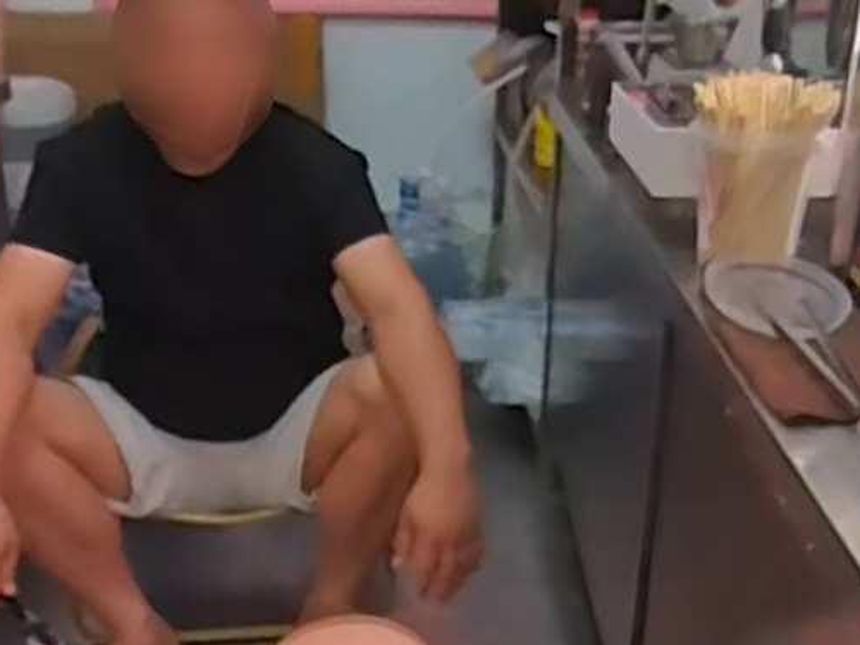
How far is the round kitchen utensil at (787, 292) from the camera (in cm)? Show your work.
Opposite edges: (708, 298), (851, 295)
True size ≈ 12.0 cm
Size in pixels = √((851 - 708)² + (298 - 295)²) = 143 px
Focal length ≈ 1100 px
Distance = focal length · true size / size in pixels = 1100 · 12.0 / 143 = 92.3 cm
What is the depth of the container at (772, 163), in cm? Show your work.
Opposite edges: (766, 70), (766, 263)
True size ≈ 18.0 cm
Size in pixels = 263 - 70 = 193 px
Distance = focal length · true size / size in pixels = 1100 · 18.0 / 193 = 102.6 cm
